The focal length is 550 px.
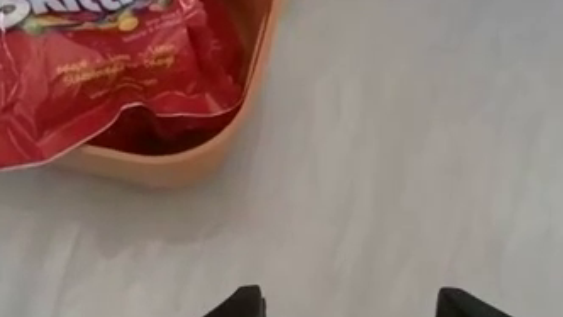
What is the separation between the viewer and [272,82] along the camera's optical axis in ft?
0.774

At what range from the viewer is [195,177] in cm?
20.1

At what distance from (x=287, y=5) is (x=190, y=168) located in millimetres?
105

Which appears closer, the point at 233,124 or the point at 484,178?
the point at 233,124

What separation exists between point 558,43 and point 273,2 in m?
0.153

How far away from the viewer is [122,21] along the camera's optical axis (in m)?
0.162

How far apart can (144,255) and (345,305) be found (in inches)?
3.11

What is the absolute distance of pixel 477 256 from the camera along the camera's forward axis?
0.220 m

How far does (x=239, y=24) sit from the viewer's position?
222 mm

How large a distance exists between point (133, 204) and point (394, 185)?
0.344 ft

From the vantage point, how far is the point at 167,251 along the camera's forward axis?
207mm

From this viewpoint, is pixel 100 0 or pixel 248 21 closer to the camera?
pixel 100 0

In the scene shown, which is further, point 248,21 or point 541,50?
point 541,50

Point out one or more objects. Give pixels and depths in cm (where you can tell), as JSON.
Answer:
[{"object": "orange tray", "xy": [265, 11]}, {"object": "red candy packet", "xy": [75, 34], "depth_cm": 15.7}]

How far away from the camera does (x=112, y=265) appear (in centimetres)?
20.3

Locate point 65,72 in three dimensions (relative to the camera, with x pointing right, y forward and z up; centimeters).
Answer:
(-5.9, 15.4, 2.3)

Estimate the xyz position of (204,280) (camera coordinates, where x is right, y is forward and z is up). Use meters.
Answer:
(-0.029, 0.205, -0.046)

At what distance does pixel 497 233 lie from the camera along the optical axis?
22.4cm
